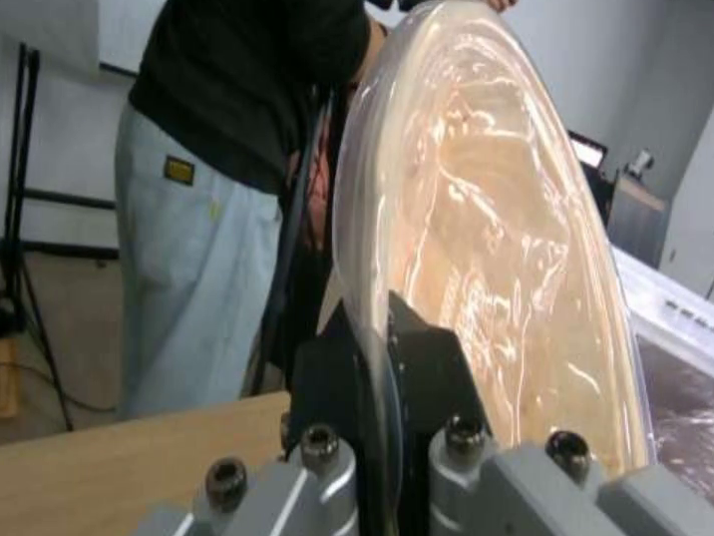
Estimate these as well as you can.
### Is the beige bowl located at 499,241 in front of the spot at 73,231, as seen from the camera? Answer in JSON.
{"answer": true}

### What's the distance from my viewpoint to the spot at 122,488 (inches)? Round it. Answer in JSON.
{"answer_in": 18}

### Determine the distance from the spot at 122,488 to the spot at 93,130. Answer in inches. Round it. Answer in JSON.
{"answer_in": 82}

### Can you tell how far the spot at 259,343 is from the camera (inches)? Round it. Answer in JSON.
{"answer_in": 37}

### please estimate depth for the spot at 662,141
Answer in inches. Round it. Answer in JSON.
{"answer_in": 211}

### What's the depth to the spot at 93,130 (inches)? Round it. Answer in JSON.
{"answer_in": 86}

